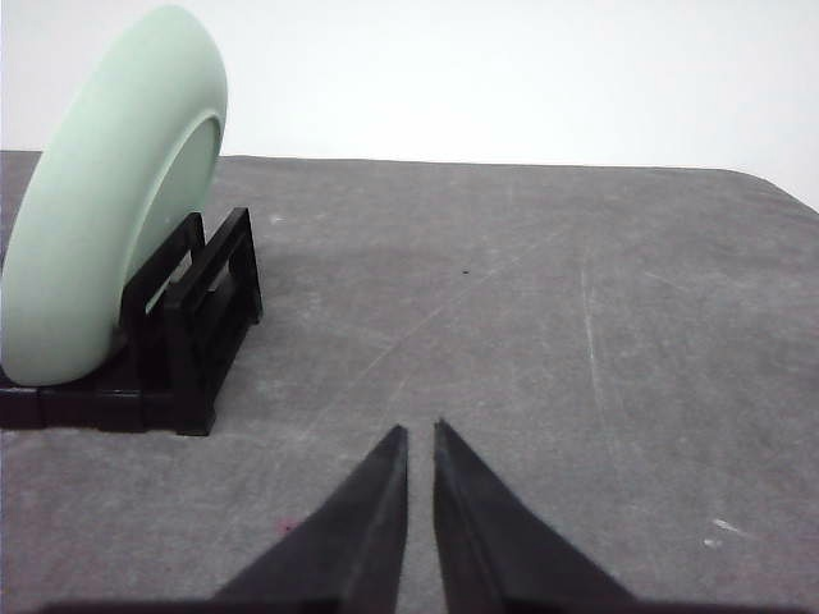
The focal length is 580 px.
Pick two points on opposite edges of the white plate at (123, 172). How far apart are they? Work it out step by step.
Physical size ≈ 17.2 cm
Edges: (6, 371), (208, 35)
Apparent size = √((208 - 6)² + (371 - 35)²) = 392 px
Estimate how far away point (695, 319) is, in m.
0.410
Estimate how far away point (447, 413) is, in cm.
31.7
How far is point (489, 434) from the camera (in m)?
0.304
